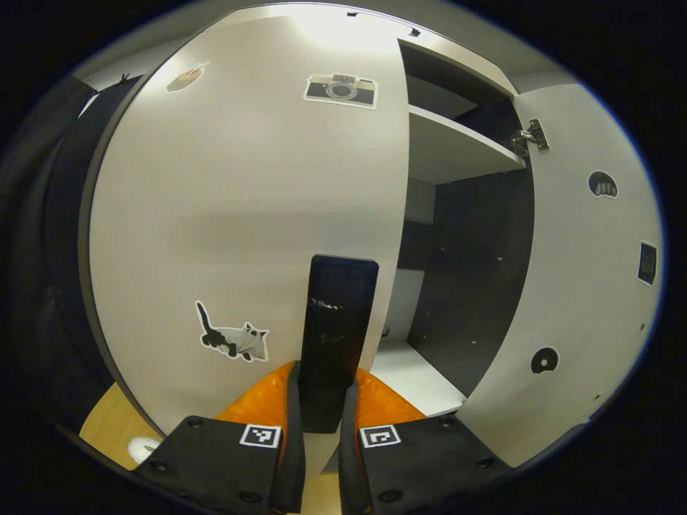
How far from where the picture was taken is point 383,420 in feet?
0.232

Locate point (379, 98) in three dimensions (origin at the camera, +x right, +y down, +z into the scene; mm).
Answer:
(33, -142, 138)

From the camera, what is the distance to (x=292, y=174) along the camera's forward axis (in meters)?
0.135

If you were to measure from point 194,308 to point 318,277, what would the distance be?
0.101m

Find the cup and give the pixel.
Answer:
(143,448)

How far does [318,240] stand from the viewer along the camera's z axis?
0.474ft

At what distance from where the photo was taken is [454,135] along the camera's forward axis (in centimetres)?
23.0

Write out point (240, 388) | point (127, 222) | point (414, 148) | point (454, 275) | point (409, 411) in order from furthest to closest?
point (454, 275) → point (414, 148) → point (240, 388) → point (127, 222) → point (409, 411)

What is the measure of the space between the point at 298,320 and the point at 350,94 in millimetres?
195

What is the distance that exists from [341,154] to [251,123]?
2.70 inches

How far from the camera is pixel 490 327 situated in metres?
0.306

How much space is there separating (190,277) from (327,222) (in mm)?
102

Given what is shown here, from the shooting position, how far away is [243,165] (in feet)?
0.416

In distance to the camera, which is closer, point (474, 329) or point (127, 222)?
point (127, 222)

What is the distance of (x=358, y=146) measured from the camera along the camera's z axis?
0.142 m

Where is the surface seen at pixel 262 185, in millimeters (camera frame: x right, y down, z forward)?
(-50, -52, 132)

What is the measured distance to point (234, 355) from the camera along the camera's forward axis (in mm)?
144

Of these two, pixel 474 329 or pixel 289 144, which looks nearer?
pixel 289 144
